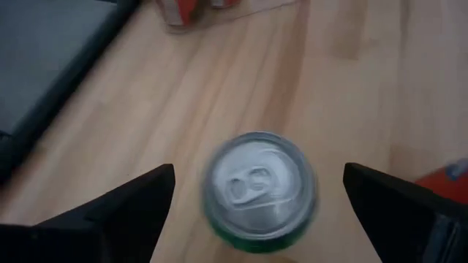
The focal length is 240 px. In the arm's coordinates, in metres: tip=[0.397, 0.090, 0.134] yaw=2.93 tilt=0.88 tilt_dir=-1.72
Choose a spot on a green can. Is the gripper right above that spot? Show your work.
Green can: pixel (259, 192)
Going straight down, the gripper lands at: (257, 180)
Gap right in the picture ≈ 0.000 m
Gap up in the picture ≈ -0.006 m
Picture right, in the arm's axes = (cos(yaw), sin(yaw)) = (cos(2.93), sin(2.93)) = (-0.978, 0.210)
Picture up, in the arm's axes = (-sin(yaw), cos(yaw)) = (-0.210, -0.978)
Move = gap right * picture right + gap up * picture up = 0.000 * (-0.978, 0.210) + (-0.006) * (-0.210, -0.978) = (0.001, 0.006) m
Goal = tip + move = (0.397, 0.090) + (0.001, 0.006) = (0.398, 0.096) m
Distance to move = sqrt(0.001^2 + 0.006^2) = 0.006 m
Lined up (within 0.02 m)? 0.006 < 0.02, so yes
